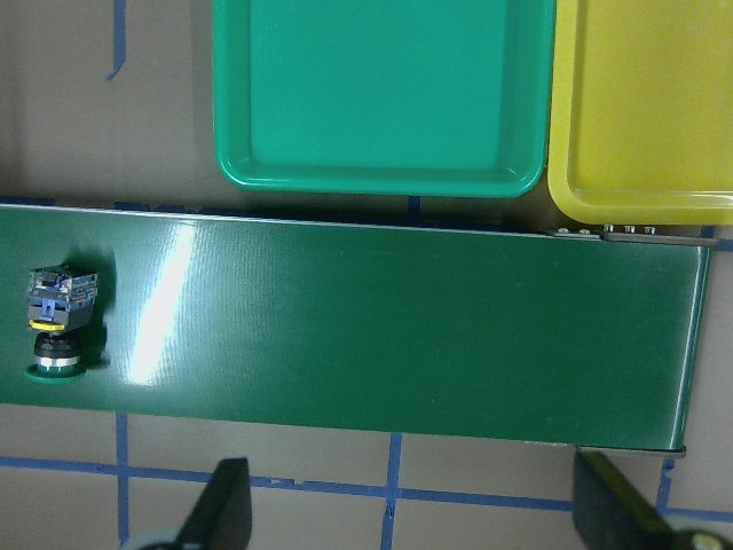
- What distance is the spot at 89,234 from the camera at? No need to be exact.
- 38 cm
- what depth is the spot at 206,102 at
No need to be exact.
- 43 cm
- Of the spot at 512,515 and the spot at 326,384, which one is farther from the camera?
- the spot at 512,515
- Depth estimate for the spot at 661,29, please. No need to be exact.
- 40 cm
